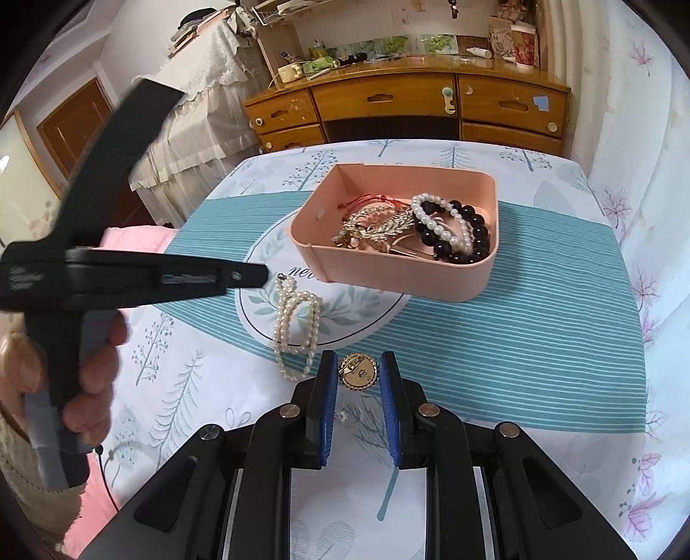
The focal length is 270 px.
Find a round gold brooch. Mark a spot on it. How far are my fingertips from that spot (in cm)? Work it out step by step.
Where the fingertips would meet: pixel (358, 369), depth ≈ 12.9 cm
Round gold brooch: pixel (358, 373), depth ≈ 12.3 cm
Ahead = object depth - fingertip depth = 12.3 - 12.9 = -0.6 cm
Right of the fingertips ≈ 0.0 cm
Down from the fingertips ≈ 0.0 cm
Total distance = sqrt(ahead^2 + right^2 + down^2) = sqrt((-0.6)^2 + 0.0^2 + 0.0^2) = 0.6 cm
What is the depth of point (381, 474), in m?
0.148
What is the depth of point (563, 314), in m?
0.172
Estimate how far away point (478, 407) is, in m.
0.157
